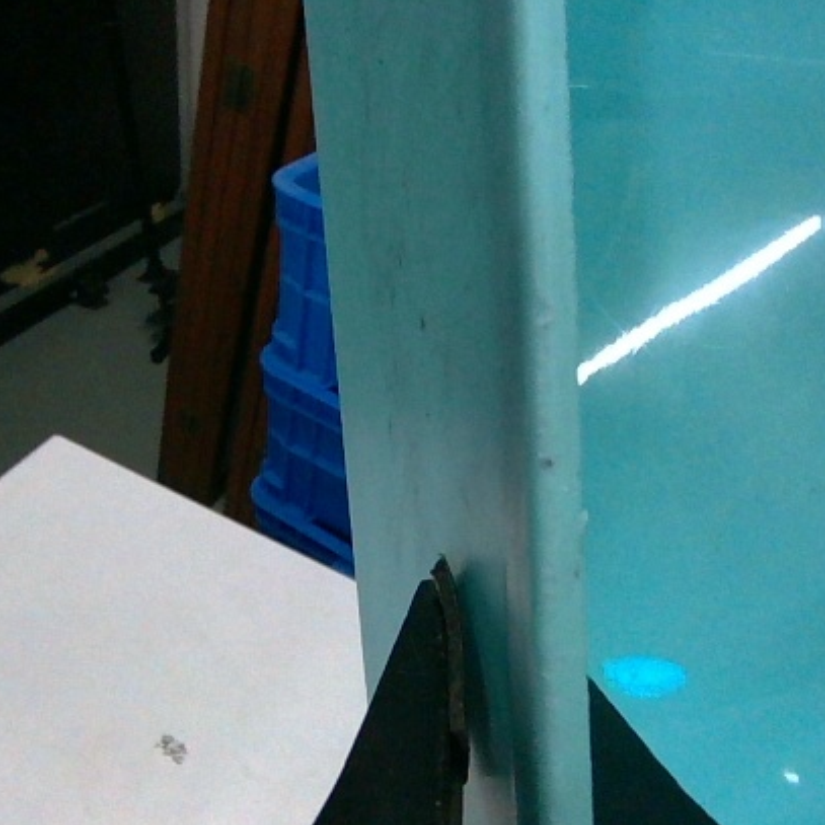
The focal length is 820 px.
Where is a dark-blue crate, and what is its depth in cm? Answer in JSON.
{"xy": [303, 329], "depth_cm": 63.9}
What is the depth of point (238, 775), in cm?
45.8
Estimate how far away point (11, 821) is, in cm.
41.9
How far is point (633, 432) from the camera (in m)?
0.170
